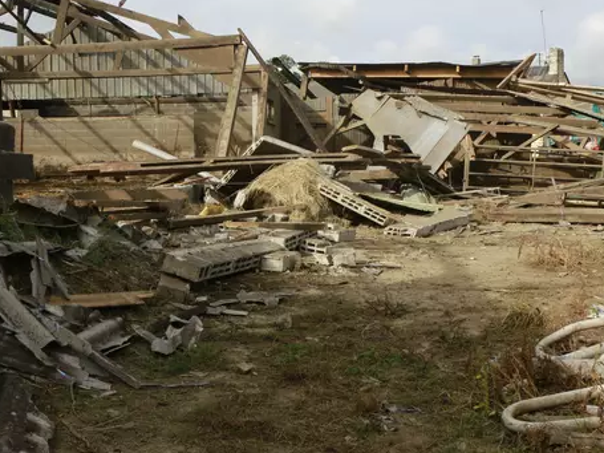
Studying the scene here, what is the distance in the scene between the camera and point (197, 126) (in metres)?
17.5

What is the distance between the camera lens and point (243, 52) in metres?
13.6

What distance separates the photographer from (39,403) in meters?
3.95

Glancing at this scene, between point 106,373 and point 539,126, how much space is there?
14.9m

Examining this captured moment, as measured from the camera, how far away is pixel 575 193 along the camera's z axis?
13.9 meters

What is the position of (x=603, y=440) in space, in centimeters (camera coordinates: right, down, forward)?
(138, 98, 327)

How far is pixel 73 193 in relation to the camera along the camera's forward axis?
355 inches

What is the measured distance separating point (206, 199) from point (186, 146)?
5117 millimetres

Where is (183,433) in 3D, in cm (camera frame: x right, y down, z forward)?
(-60, 106, 375)

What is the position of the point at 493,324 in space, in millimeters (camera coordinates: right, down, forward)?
(1525, 782, 5710)

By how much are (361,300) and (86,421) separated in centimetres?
341

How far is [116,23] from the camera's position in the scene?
16587 mm

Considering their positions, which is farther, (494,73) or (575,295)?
(494,73)

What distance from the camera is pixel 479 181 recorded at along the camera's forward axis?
17.5 meters

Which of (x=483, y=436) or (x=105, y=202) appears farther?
(x=105, y=202)

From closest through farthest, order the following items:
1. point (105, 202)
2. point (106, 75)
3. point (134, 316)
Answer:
point (134, 316) < point (105, 202) < point (106, 75)

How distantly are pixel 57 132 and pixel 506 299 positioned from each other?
551 inches

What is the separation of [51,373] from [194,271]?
2467 mm

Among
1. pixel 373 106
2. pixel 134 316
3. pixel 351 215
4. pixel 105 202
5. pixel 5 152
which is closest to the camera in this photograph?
pixel 134 316

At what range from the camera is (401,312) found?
627cm

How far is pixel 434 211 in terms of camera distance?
12.5 meters

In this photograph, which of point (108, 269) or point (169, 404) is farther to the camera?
point (108, 269)

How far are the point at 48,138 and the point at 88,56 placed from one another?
3.26 metres
